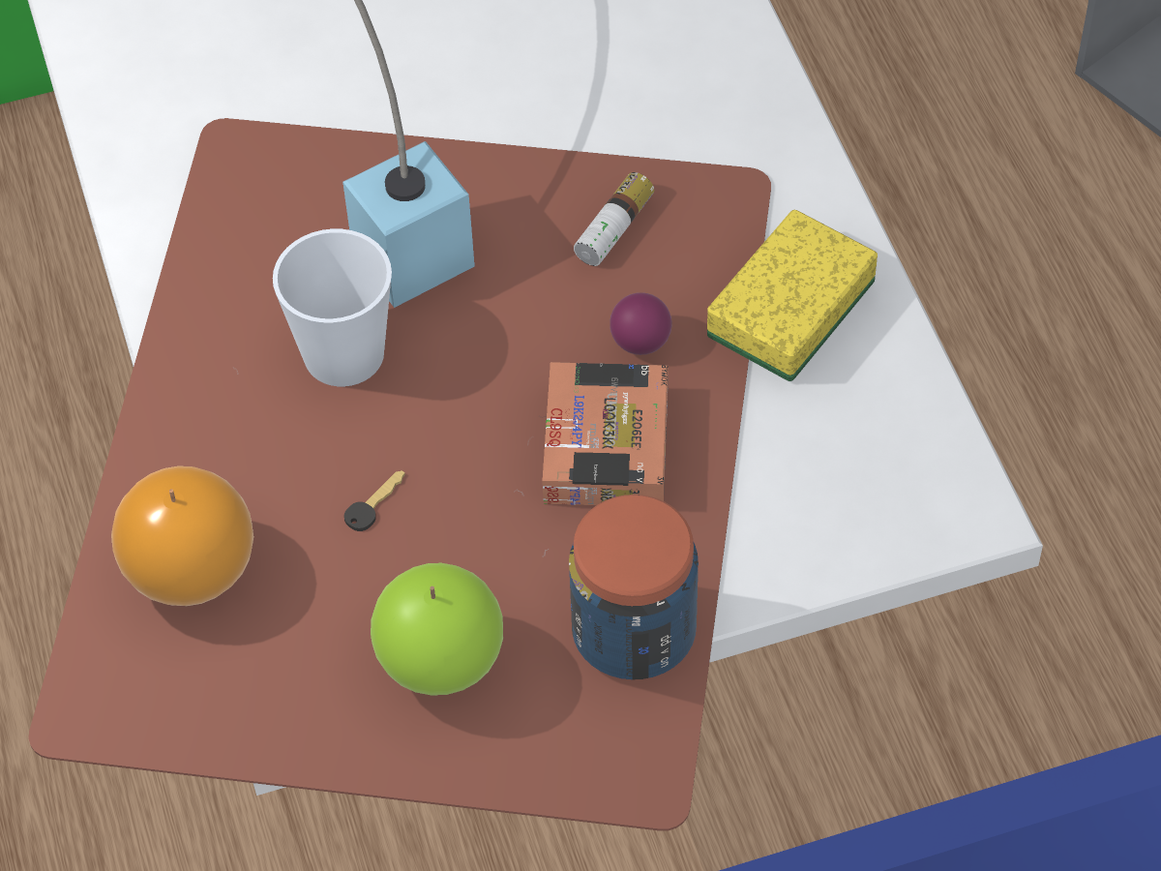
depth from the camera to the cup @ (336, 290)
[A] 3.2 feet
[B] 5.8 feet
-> B
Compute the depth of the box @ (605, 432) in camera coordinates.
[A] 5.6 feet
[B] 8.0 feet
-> A
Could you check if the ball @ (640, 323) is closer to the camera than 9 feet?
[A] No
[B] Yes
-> B
